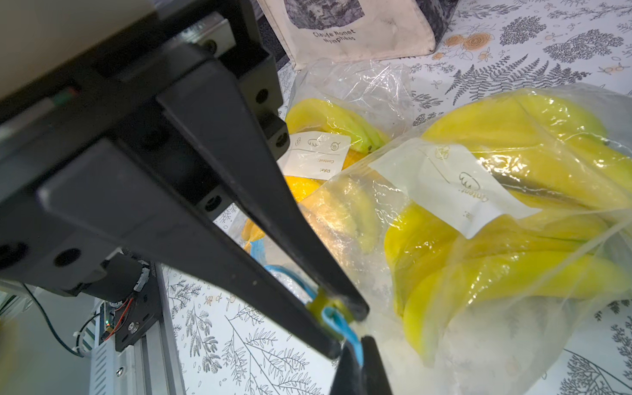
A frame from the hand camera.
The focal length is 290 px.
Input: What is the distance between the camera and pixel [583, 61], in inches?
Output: 11.3 in
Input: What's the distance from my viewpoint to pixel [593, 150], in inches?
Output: 6.8 in
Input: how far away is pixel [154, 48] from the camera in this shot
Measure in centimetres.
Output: 8.8 cm
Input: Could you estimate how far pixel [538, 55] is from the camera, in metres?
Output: 0.327 m
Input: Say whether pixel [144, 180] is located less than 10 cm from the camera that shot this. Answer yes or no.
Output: yes
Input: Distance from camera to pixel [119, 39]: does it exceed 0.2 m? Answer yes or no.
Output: no
